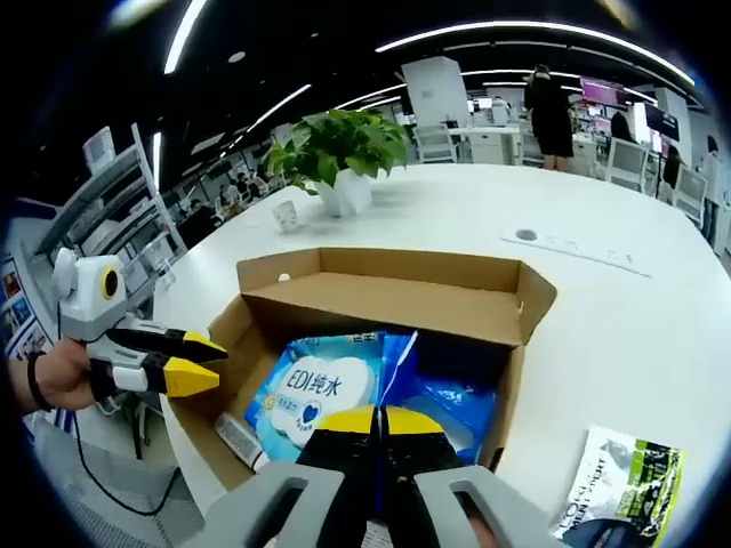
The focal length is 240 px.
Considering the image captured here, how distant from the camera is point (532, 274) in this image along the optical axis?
6.86 inches

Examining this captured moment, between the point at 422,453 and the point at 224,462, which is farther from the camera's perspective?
the point at 224,462

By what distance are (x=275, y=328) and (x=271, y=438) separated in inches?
6.08

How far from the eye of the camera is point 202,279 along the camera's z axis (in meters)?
0.627

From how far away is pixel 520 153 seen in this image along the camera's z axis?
86.39 inches

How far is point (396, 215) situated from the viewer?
1.789 ft

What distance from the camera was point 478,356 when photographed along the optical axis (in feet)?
0.464

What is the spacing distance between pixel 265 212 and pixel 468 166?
0.957 meters

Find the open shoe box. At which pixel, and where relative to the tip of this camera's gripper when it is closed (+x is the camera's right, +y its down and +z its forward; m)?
(388, 299), offset (0.000, -0.049, 0.098)

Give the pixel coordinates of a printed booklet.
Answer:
[623,485]

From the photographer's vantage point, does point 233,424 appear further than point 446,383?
Yes

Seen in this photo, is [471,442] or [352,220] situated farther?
[352,220]

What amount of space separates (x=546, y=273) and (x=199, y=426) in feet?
1.488

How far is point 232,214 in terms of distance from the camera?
4180mm

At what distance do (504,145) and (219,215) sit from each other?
5.206 metres

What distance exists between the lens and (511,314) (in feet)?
0.580

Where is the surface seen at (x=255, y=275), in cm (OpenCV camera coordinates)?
(-15.6, -2.3, 28.2)

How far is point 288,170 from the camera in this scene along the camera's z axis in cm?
51.4

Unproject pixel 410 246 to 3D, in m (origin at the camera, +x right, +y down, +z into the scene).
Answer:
(0.059, -0.083, 0.418)
